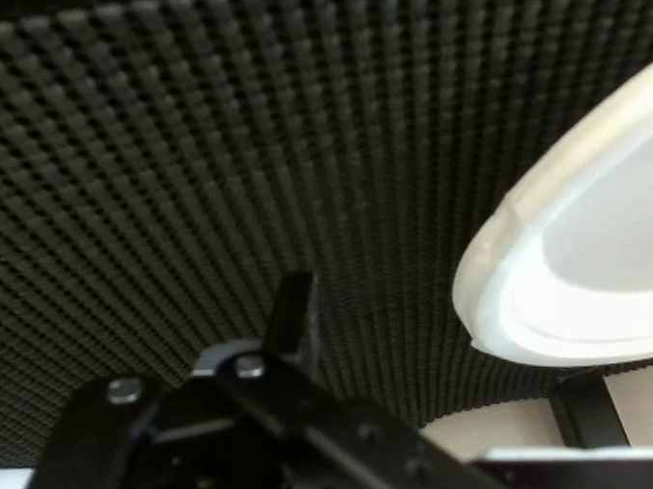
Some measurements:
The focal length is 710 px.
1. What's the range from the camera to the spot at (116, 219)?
6.2 in.
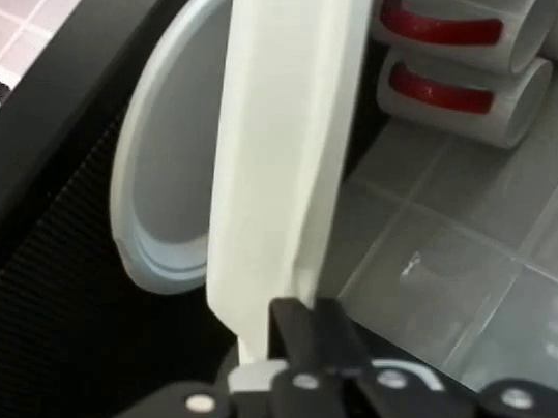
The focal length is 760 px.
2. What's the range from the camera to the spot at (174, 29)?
15.0 in.
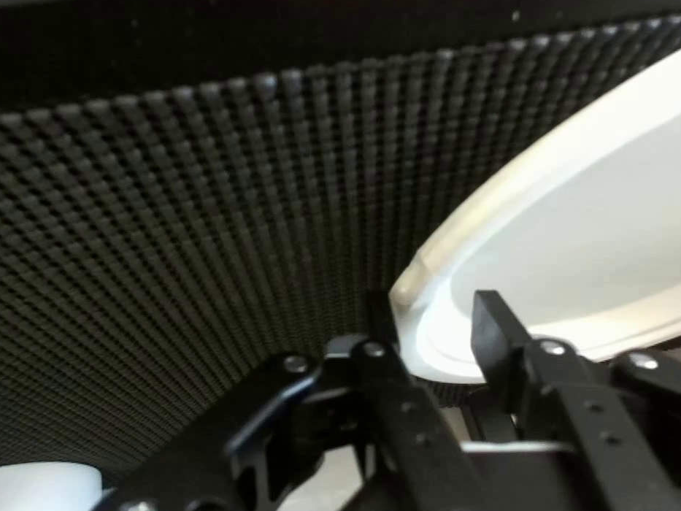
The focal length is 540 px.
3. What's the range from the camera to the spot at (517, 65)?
4.7 in.
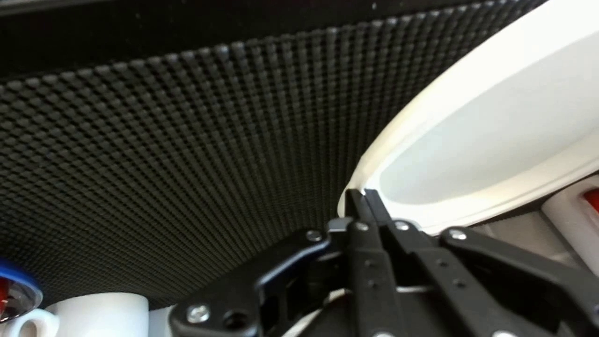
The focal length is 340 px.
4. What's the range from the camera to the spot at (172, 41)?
4.2 in.
